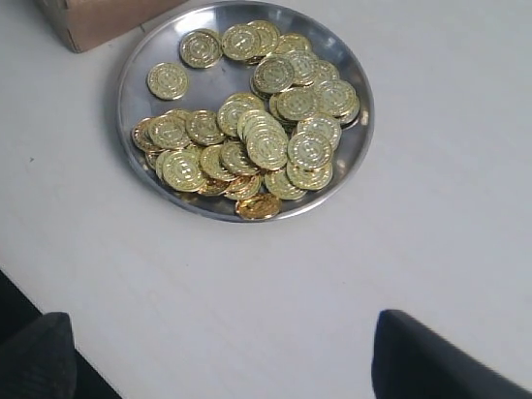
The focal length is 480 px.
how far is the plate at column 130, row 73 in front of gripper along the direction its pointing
31.3 cm
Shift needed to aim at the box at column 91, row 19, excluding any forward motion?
Left 10.3 cm and up 8.5 cm
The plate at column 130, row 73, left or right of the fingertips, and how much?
Left 7.3 cm
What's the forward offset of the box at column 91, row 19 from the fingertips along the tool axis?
32.2 cm
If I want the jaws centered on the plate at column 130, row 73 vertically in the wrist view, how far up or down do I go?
Up 4.4 cm
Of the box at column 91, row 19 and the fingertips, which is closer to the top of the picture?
The box at column 91, row 19
